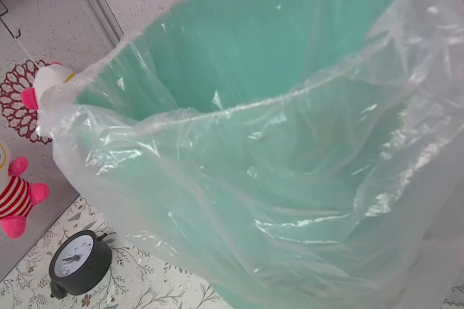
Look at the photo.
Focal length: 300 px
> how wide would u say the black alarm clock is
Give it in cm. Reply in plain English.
The true width of the black alarm clock is 9.7 centimetres.
